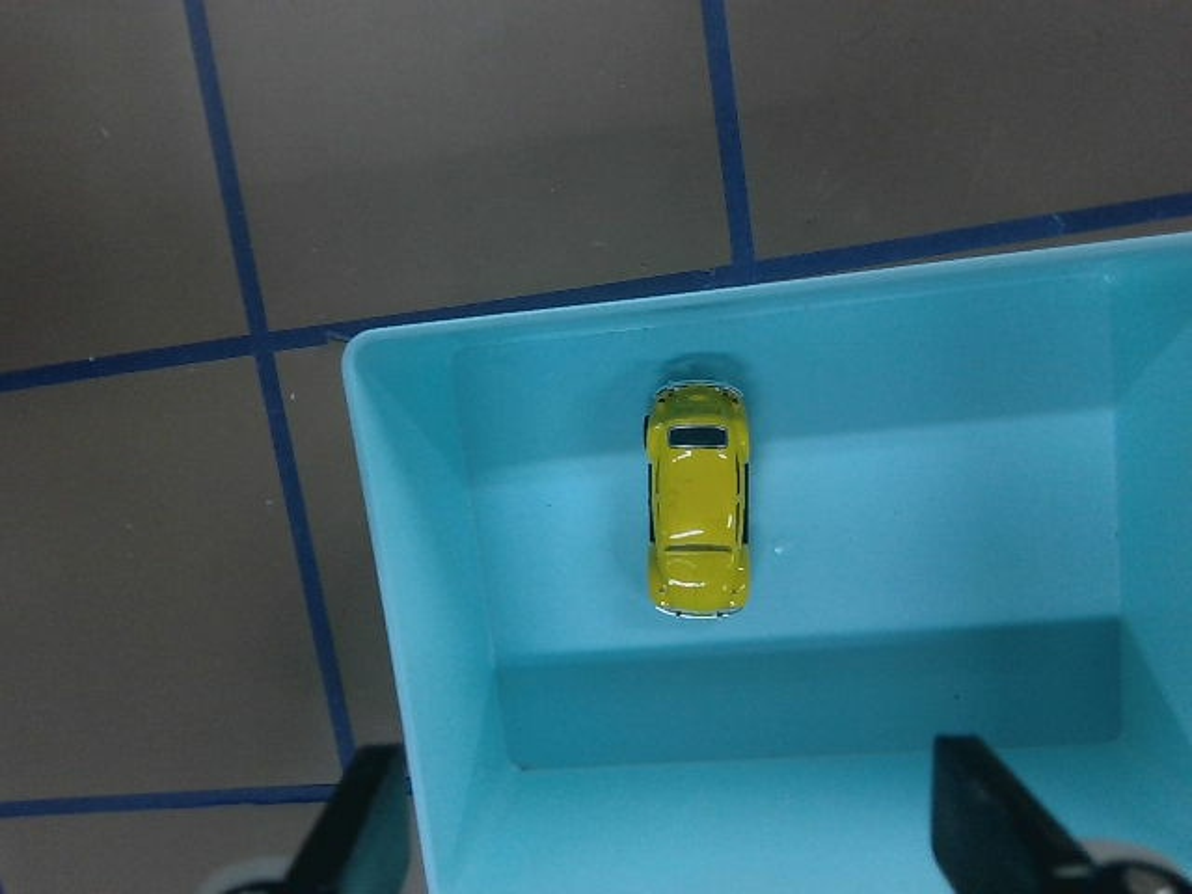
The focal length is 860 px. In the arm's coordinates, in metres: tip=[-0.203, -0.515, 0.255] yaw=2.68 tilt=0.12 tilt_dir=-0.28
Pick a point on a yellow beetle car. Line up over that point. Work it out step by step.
Yellow beetle car: pixel (699, 500)
Going straight down, the gripper lands at: (688, 521)
Error right in the image ≈ 0.004 m
Error up in the image ≈ 0.010 m
Image right, in the arm's axes = (cos(yaw), sin(yaw)) = (cos(2.68), sin(2.68)) = (-0.895, 0.445)
Image up, in the arm's axes = (-sin(yaw), cos(yaw)) = (-0.445, -0.895)
Move = error right × image right + error up × image up = 0.004 × (-0.895, 0.445) + 0.010 × (-0.445, -0.895) = (-0.008, -0.007) m
Goal = tip + move = (-0.203, -0.515) + (-0.008, -0.007) = (-0.211, -0.522) m
Length of the move = √((-0.008)² + (-0.007)²) = 0.011 m
Lined up before the move (within 0.02 m)? 0.011 < 0.02, so yes
